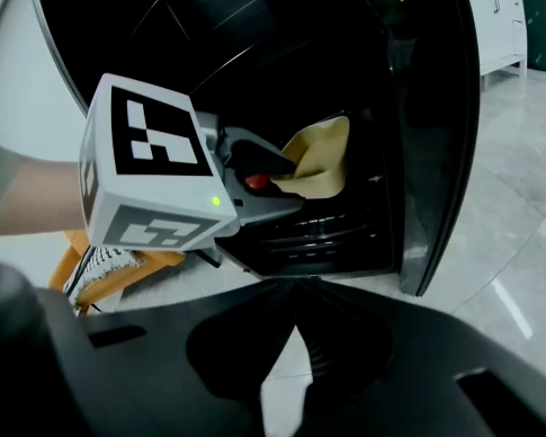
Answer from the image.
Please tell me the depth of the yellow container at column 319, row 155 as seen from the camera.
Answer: 0.269 metres.
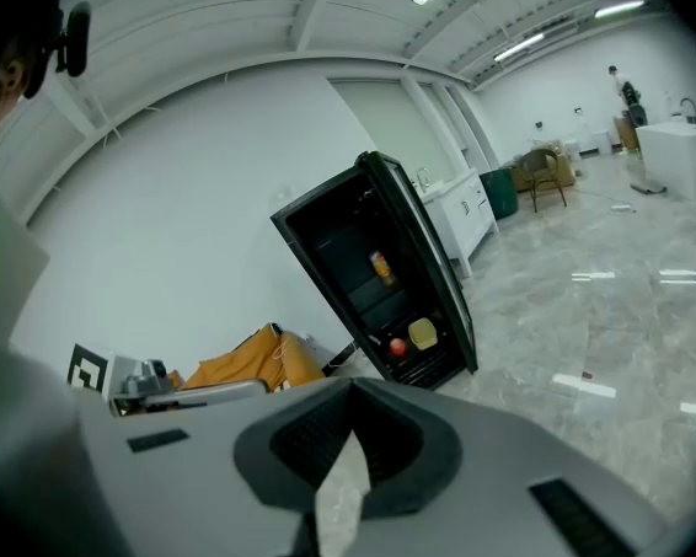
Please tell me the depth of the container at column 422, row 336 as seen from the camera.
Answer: 0.826 metres.
